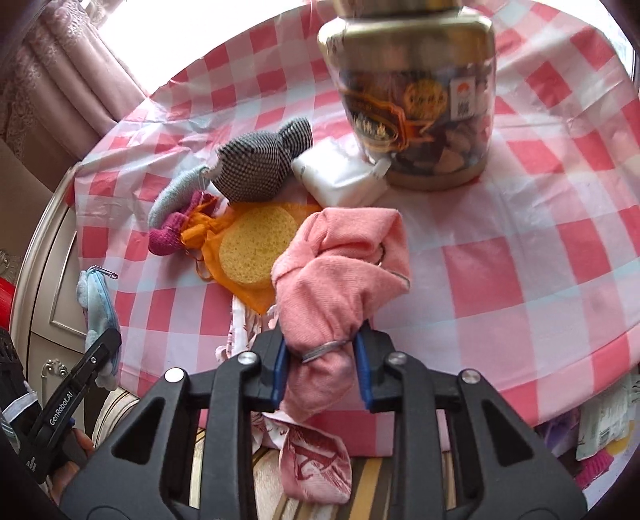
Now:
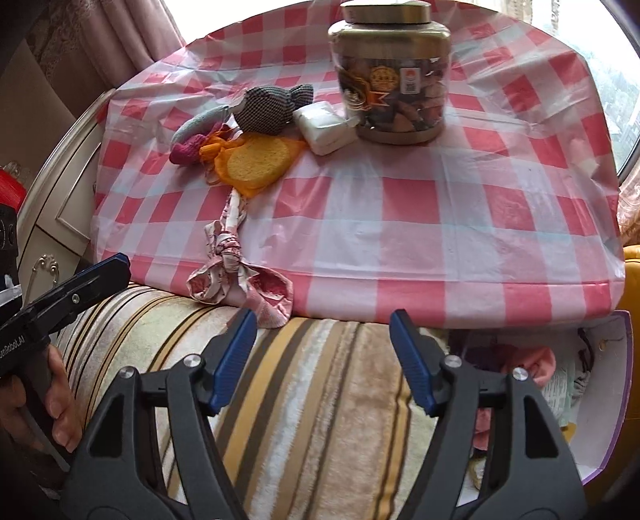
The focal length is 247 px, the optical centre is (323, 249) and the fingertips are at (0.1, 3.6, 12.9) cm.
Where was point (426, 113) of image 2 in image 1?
[477, 138]
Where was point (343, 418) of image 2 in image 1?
out of view
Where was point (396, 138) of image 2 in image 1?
[444, 181]
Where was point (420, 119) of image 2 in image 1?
[468, 148]
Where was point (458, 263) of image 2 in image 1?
[549, 350]
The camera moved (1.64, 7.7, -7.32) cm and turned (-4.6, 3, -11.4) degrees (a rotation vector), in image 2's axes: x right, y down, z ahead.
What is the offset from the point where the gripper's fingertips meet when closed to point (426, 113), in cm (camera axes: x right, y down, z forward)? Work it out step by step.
In image 1: (477, 138)
Lens distortion: too large to triangulate
Estimated depth ≈ 22.6 cm
Right of the camera ≈ 11.3 cm
Down from the camera ≈ -15.1 cm
Offset = (right, down, depth) - fingertips = (11.3, -15.1, 22.6) - (0.1, 3.6, 12.9) = (11.2, -18.7, 9.7) cm
Would the fingertips close on that exact spot? no
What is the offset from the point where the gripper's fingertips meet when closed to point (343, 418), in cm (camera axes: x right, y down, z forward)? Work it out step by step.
In image 1: out of view, so can't triangulate
Estimated depth ≈ 11.2 cm
Right of the camera ≈ 1.1 cm
Down from the camera ≈ 9.3 cm
Offset = (right, down, depth) - fingertips = (1.1, 9.3, 11.2) - (0.1, 3.6, 12.9) = (1.0, 5.7, -1.7) cm
Would the fingertips close on that exact spot? no
